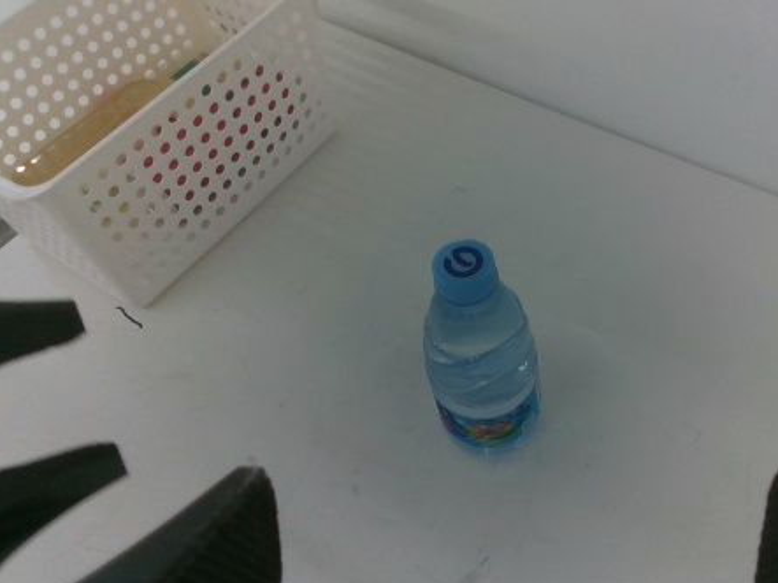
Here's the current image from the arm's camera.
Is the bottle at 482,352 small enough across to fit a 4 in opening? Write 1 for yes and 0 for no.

1

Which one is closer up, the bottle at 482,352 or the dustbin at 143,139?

The bottle

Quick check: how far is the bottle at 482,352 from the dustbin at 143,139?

Roughly 27.2 cm

